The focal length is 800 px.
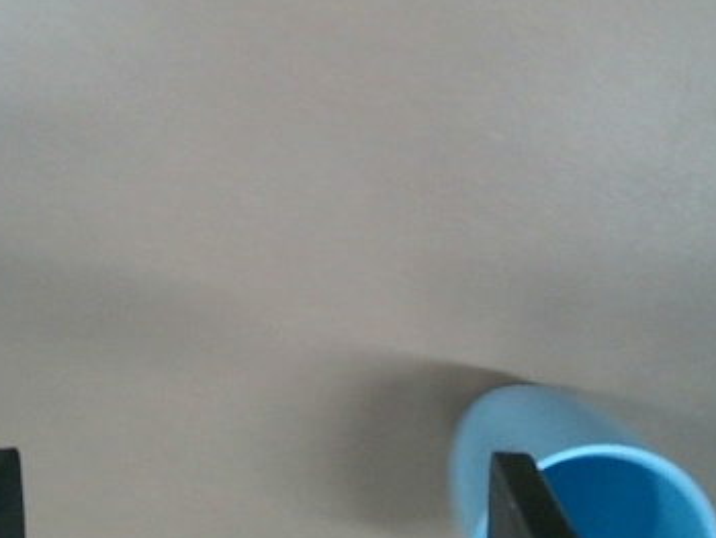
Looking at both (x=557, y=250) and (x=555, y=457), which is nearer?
(x=555, y=457)

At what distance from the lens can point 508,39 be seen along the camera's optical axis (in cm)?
32.3

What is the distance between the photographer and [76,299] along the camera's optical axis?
0.33m

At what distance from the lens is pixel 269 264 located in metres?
0.33

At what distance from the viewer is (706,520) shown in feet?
0.85

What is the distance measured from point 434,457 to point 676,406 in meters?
0.10

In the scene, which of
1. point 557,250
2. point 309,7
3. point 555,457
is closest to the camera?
point 555,457

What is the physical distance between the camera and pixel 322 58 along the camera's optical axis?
0.32m

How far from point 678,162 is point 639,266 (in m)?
0.05

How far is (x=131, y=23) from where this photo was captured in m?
0.31

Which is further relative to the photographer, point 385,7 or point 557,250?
point 557,250

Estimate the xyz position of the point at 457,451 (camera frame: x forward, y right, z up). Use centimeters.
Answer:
(33.6, 4.0, -7.4)

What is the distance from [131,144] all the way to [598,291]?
0.20 meters

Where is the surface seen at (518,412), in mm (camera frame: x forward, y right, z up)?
(313, 61, -54)

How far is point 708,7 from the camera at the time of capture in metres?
0.32

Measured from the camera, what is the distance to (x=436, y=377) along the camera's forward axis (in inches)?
13.64

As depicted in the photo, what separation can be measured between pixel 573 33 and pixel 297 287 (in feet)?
0.51

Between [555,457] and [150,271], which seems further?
[150,271]

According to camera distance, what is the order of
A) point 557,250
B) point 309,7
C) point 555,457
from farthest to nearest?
point 557,250, point 309,7, point 555,457

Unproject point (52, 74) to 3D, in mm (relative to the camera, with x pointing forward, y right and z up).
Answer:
(316, -127, 81)

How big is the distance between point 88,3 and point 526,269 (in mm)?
213

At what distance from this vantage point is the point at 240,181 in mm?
328

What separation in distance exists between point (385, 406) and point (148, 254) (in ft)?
0.39
